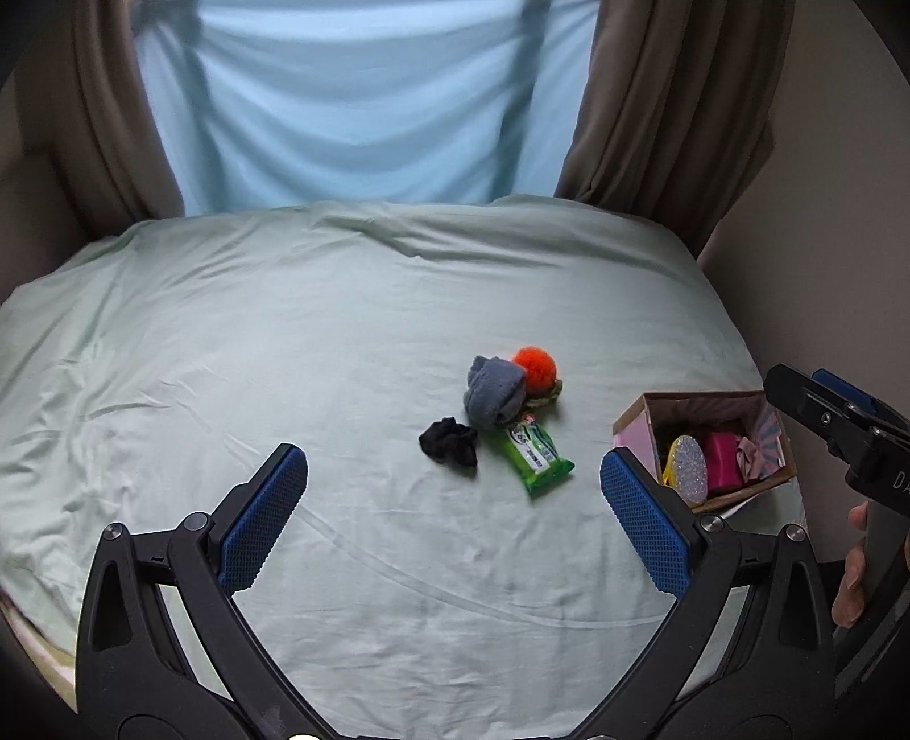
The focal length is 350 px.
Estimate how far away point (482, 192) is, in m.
1.009
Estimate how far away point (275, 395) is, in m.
0.469
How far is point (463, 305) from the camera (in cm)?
60.3
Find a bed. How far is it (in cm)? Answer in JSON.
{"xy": [283, 342], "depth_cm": 52.2}
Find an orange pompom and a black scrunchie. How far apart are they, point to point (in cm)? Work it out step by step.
Orange pompom: pixel (532, 367), depth ≈ 48.1 cm
Black scrunchie: pixel (450, 443), depth ≈ 43.5 cm
Gap in the image plane ≈ 14.8 cm
Depth gap = 48.1 − 43.5 = 4.6 cm
Straight-line distance = √(gap in the image plane² + depth gap²) = √(14.8² + 4.6²) = 15.5 cm
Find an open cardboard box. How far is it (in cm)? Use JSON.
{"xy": [631, 420], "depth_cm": 43.8}
